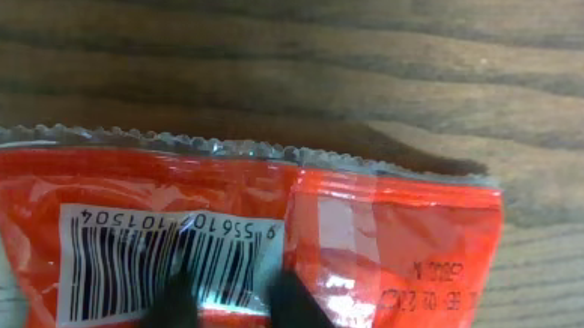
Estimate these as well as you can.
In which lateral direction, left or right, does the red Nescafe packet at pixel (128, 205) sit relative to the gripper? -> left
Does reaching the white barcode label at pixel (128, 249) mean moving the hand left or right? -> left
How should the TCP move vertically in its camera image, up or down, to point straight at the white barcode label at pixel (128, 249)? -> up
Up or down, and how much, to bring the fingers in line with the red Nescafe packet at pixel (128, 205) in the wrist camera picture? [metres] -> up by 0.018
